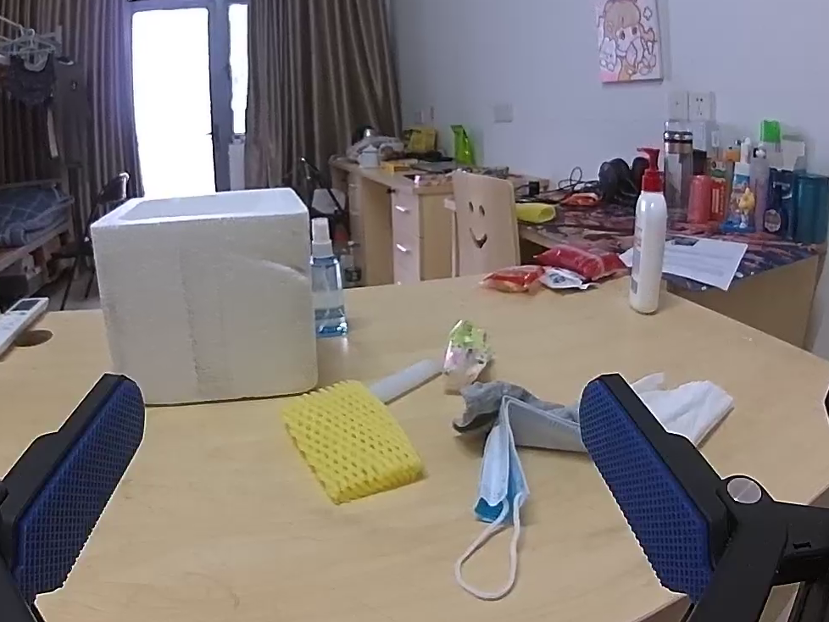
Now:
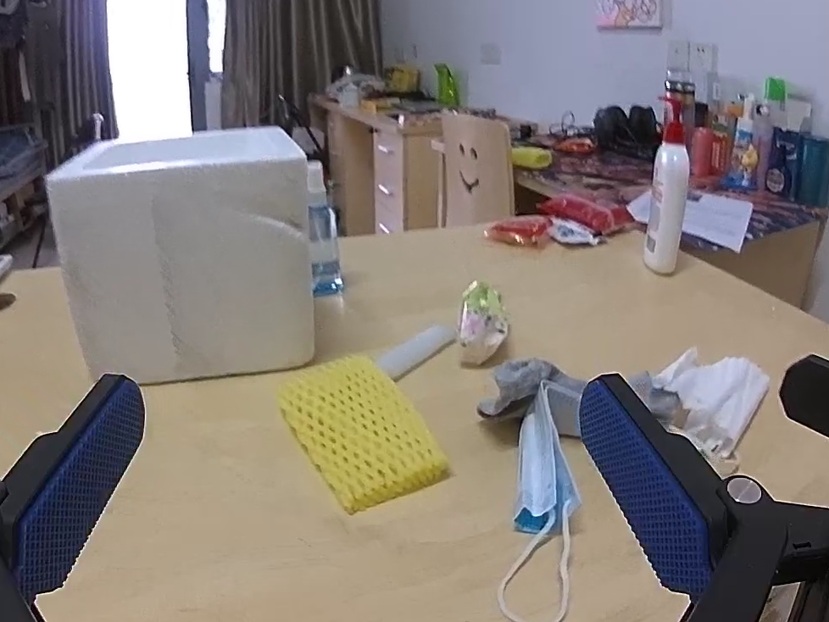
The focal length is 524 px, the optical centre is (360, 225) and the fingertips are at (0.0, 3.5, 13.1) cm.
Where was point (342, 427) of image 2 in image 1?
[334, 436]
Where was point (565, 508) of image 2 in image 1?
[517, 499]
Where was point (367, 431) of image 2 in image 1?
[355, 439]
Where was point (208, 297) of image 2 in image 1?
[223, 330]
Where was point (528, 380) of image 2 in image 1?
[490, 395]
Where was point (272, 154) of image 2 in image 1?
[279, 210]
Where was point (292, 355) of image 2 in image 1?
[298, 383]
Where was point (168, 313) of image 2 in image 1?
[189, 343]
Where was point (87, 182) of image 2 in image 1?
[123, 230]
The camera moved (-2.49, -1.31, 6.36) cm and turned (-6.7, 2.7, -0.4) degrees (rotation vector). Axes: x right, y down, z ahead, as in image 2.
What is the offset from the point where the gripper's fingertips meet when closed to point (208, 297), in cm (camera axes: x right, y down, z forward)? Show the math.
In image 1: (223, 330)
Lens distortion: too large to triangulate
Estimated depth ≈ 34.3 cm
Right of the camera ≈ -10.4 cm
Down from the camera ≈ 4.9 cm
Offset = (right, down, depth) - fingertips = (-10.4, 4.9, 34.3) - (0.0, 3.5, 13.1) = (-10.4, 1.4, 21.2) cm
Between the fingers? no
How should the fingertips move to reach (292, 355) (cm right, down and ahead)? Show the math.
In image 1: (298, 383)
Lens distortion: too large to triangulate
Estimated depth ≈ 37.3 cm
Right of the camera ≈ -5.0 cm
Down from the camera ≈ 9.5 cm
Offset = (right, down, depth) - fingertips = (-5.0, 9.5, 37.3) - (0.0, 3.5, 13.1) = (-5.0, 6.0, 24.2) cm
Between the fingers? no
